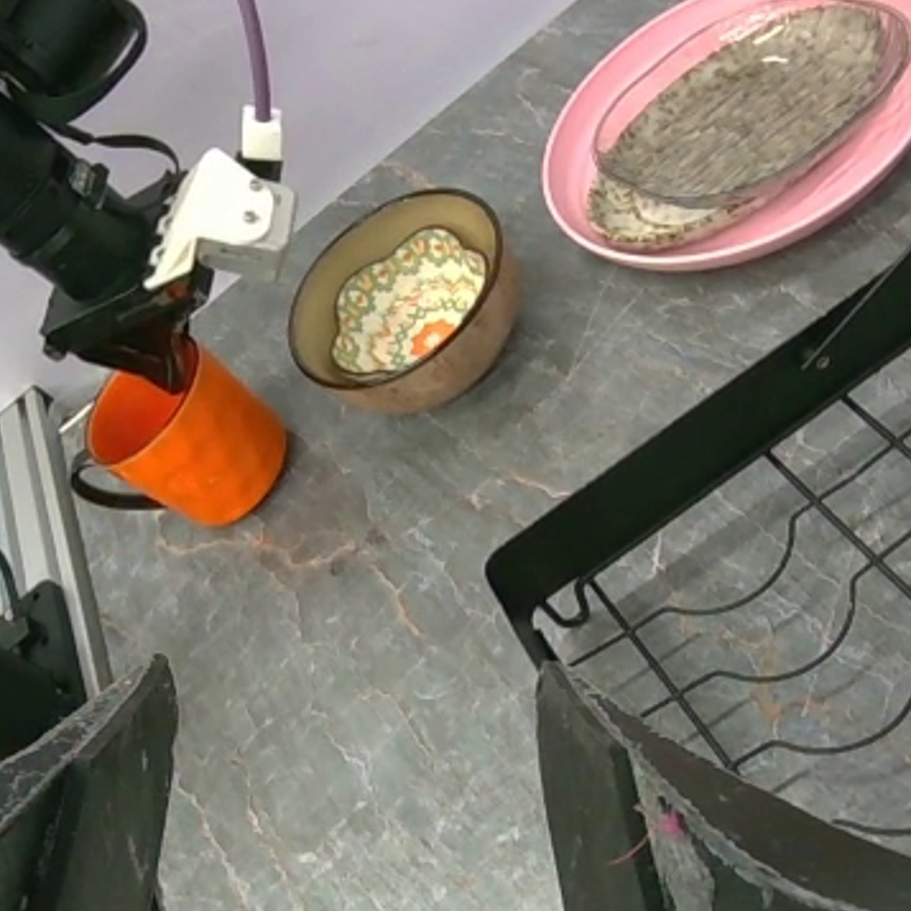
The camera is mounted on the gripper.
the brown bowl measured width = 12 cm.
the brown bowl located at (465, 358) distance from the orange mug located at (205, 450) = 15 cm.
